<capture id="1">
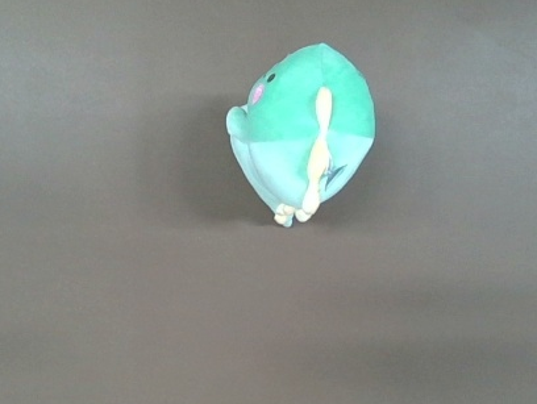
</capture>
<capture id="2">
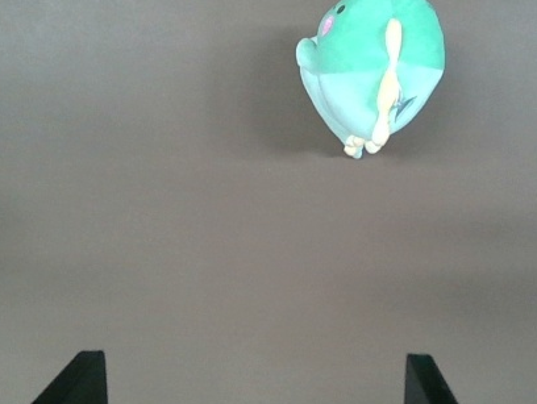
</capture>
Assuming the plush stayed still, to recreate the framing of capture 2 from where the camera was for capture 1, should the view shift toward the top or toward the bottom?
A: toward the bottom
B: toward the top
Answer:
A
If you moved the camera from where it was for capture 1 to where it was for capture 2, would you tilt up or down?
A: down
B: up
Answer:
A
